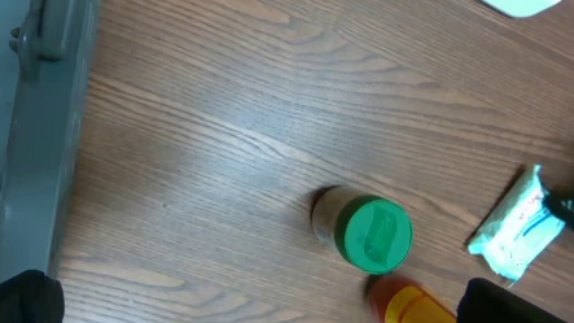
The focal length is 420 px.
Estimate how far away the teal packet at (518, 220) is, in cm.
46.6
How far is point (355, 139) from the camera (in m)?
0.448
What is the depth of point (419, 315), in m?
0.388
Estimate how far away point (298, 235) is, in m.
0.439
